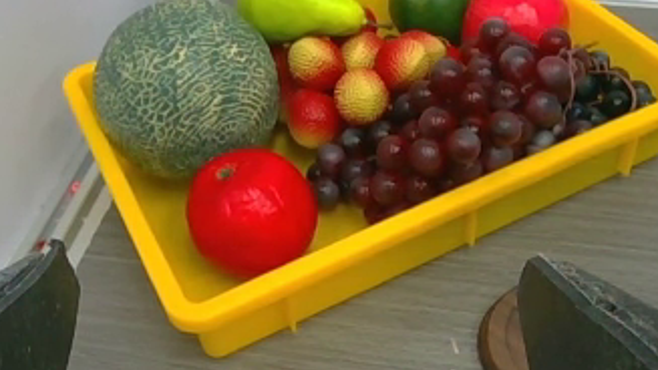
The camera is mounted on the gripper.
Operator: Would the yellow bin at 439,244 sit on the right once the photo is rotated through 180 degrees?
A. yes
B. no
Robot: B
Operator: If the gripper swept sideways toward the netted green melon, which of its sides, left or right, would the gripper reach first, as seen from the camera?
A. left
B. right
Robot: B
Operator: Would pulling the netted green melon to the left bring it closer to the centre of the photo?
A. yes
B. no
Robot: B
